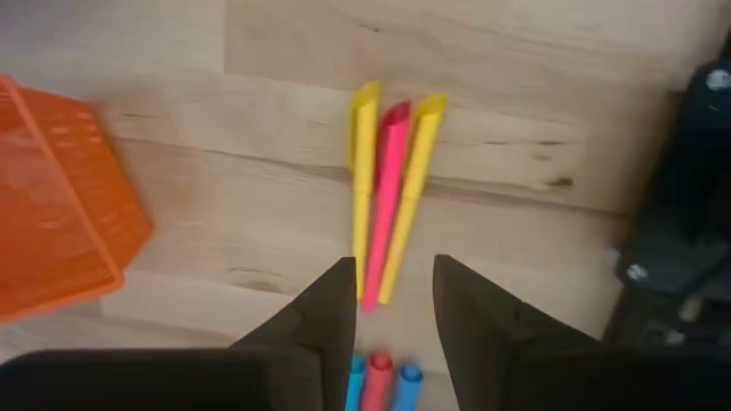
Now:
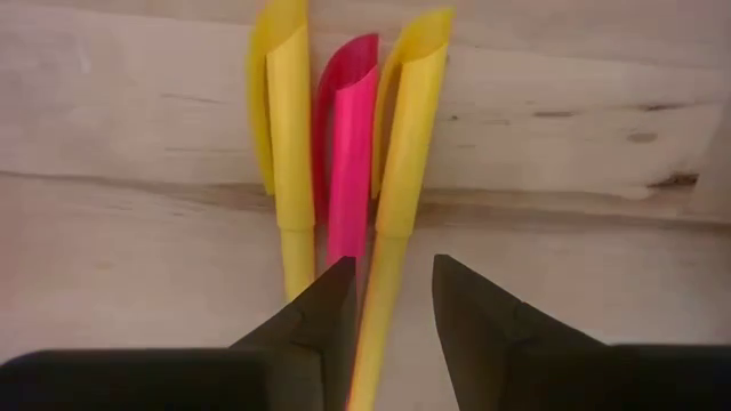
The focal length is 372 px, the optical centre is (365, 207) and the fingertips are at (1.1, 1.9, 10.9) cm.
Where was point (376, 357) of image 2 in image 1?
[395, 269]
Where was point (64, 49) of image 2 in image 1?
[261, 97]
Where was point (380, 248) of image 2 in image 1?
[403, 204]
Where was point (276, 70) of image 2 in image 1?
[363, 116]
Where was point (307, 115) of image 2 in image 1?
[374, 137]
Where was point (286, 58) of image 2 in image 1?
[367, 111]
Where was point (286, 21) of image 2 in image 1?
[369, 94]
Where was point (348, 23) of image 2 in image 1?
[398, 92]
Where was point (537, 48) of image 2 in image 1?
[489, 110]
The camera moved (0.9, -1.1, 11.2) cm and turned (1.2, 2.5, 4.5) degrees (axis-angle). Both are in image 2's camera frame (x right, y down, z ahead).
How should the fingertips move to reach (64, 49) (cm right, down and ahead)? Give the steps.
Same point in image 1: (261, 97)
Lens distortion: small
With the camera's turn undone = (261, 97) rotated by (-1.2, -2.5, -4.5) degrees = (236, 113)
Shift in x = 236 − 64 = 172 px
Pixels from centre = 236 − 365 = -129 px
Depth = (focal length × move right − pixels from centre × move ahead) ÷ shift = (372 × 0.9 − (-129) × 11.2) ÷ 172 = (334.8 − (-1444.8)) ÷ 172 = 1779.6 ÷ 172 = 10.3 cm
Right of the camera ≈ -8.5 cm
Down from the camera ≈ -4.4 cm
Offset = (right, down, depth) − fingertips = (-8.5, -4.4, 10.3) − (1.1, 1.9, 10.9) = (-9.6, -6.3, -0.6) cm
Between the fingers? no
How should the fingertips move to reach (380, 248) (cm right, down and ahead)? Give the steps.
Same point in image 1: (403, 204)
Lens distortion: small
With the camera's turn undone = (403, 204) rotated by (-1.2, -2.5, -4.5) degrees = (387, 209)
Shift in y = 209 − 248 = -39 px
Pixels from centre = 209 − 207 = 2 px
Depth = (focal length × move down − pixels from centre × move ahead) ÷ shift = (372 × (-1.1) − 2 × 11.2) ÷ (-39) = (-409.2 − 22.4) ÷ (-39) = -431.6 ÷ (-39) = 11.1 cm
Right of the camera = (x − centre x) × depth ÷ focal length = (380 − 365) × 11.1 ÷ 372 = 0.4 cm
Down from the camera = (y − centre y) × depth ÷ focal length = (248 − 207) × 11.1 ÷ 372 = 1.2 cm
Offset = (right, down, depth) − fingertips = (0.4, 1.2, 11.1) − (1.1, 1.9, 10.9) = (-0.7, -0.7, 0.2) cm
Between the fingers? yes
